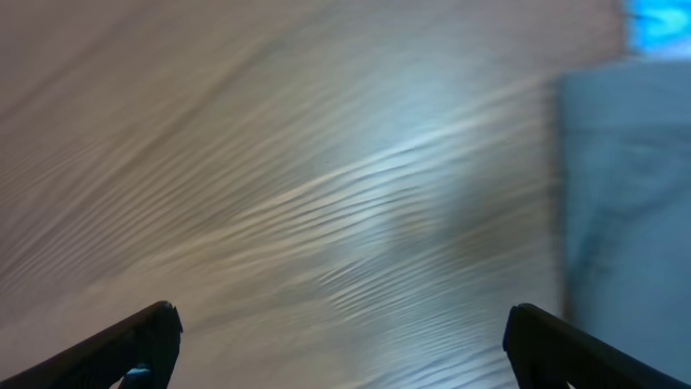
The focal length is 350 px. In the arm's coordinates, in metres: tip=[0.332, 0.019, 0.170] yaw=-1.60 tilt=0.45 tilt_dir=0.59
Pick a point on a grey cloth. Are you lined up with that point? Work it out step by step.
Grey cloth: pixel (624, 101)
Where the gripper would land: (405, 224)
Offset right in the picture ≈ 0.132 m
Offset up in the picture ≈ 0.084 m
Picture right, in the arm's axes = (cos(yaw), sin(yaw)) = (cos(-1.60), sin(-1.60)) = (-0.029, -1.000)
Picture up, in the arm's axes = (-sin(yaw), cos(yaw)) = (1.000, -0.029)
Move = offset right × picture right + offset up × picture up = 0.132 × (-0.029, -1.000) + 0.084 × (1.000, -0.029) = (0.080, -0.134) m
New position = tip + move = (0.332, 0.019) + (0.080, -0.134) = (0.412, -0.115) m
Length of the move = √(0.080² + (-0.134)²) = 0.156 m
Lined up (within 0.02 m)? 0.156 ≥ 0.02, so no
